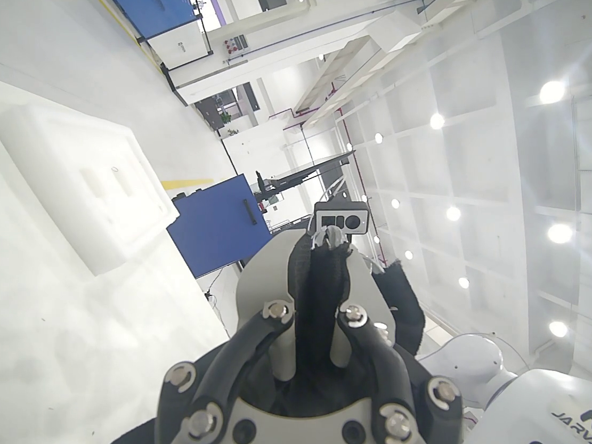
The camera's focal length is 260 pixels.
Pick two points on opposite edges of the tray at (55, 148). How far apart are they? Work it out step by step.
Real size ≈ 19.5 cm
Opposite edges: (45, 106), (141, 249)
Size in pixels = √((141 − 45)² + (249 − 106)²) = 172 px
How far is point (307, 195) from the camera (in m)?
6.173
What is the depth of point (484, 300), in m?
4.224
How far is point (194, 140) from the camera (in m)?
4.467
